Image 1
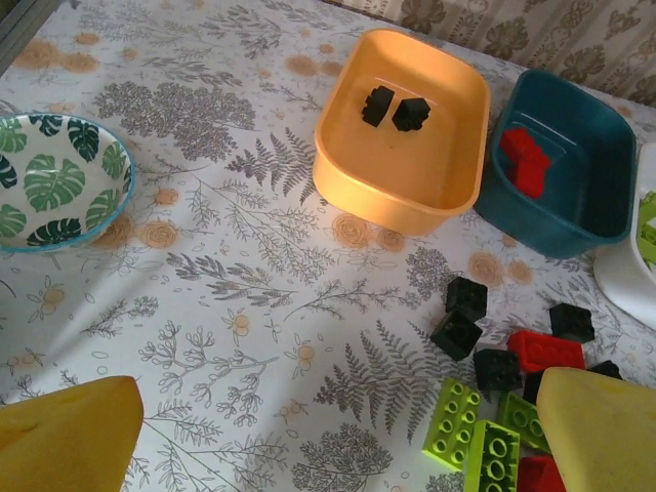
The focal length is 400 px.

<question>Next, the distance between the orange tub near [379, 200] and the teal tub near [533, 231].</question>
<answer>~7.1 inches.</answer>
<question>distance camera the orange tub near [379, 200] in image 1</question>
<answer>~13.8 inches.</answer>
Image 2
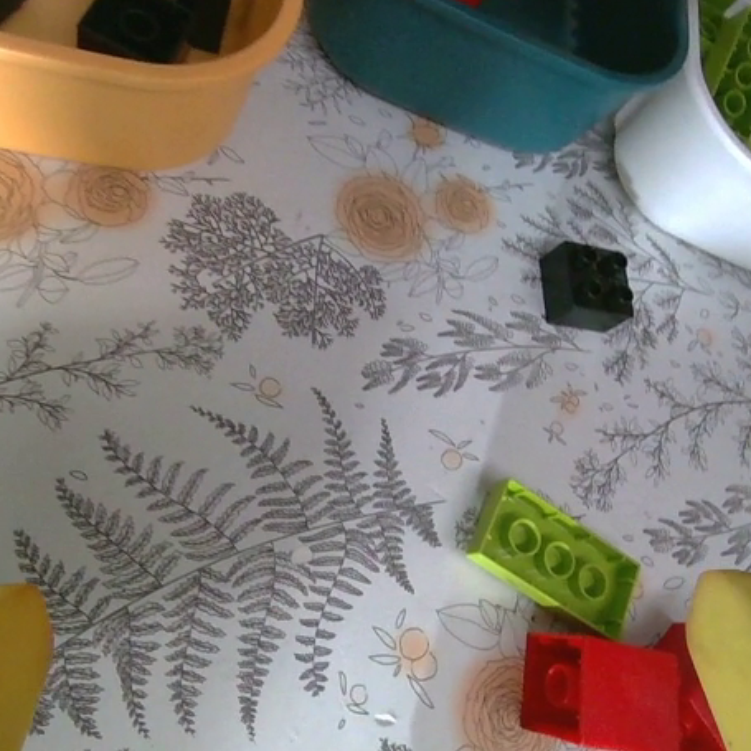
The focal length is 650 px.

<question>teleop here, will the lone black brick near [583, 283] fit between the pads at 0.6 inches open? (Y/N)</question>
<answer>N.</answer>
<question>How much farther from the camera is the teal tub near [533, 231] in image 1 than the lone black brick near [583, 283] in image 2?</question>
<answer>5.7 inches.</answer>
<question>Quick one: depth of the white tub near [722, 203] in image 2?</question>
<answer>~11.3 inches.</answer>
